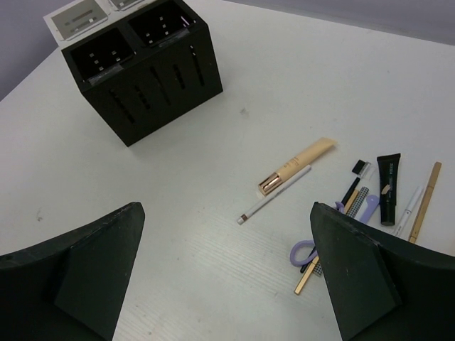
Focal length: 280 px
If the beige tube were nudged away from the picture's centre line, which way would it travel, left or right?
Right.

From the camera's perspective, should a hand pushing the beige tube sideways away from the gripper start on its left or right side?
Left.

